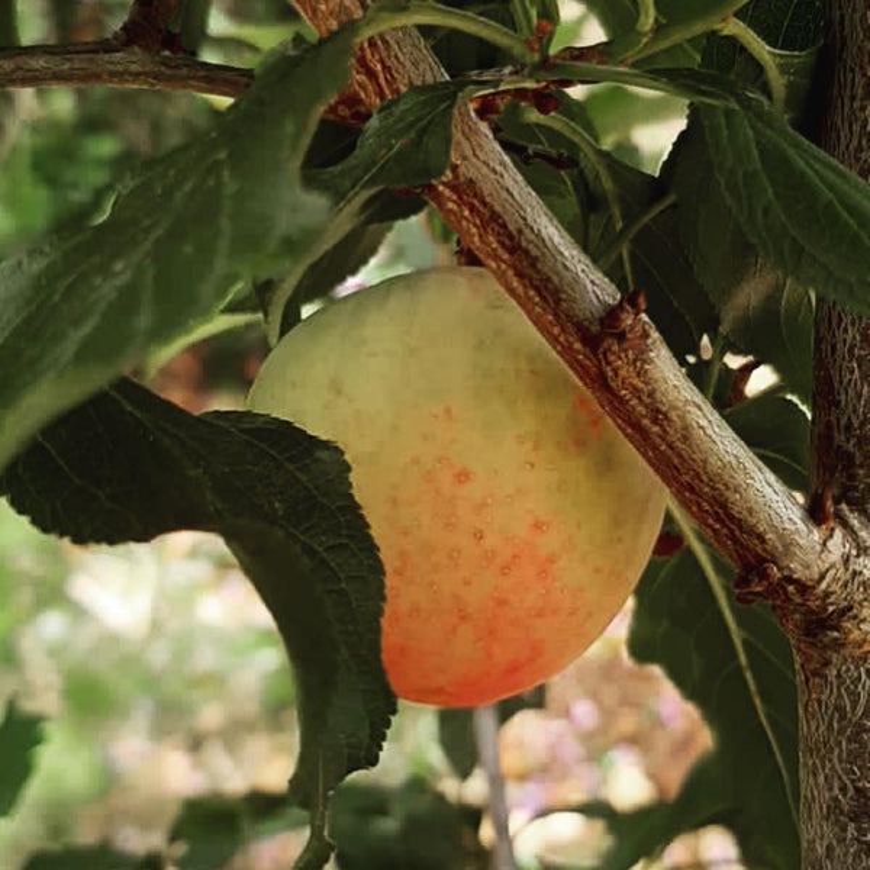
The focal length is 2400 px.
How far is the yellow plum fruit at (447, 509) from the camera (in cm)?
23.6
